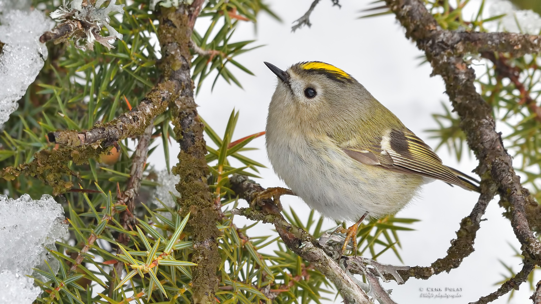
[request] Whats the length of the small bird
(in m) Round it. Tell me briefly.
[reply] Roughly 0.10 meters.
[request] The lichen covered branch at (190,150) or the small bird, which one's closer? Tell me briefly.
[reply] That's the lichen covered branch.
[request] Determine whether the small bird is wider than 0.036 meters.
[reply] Yes
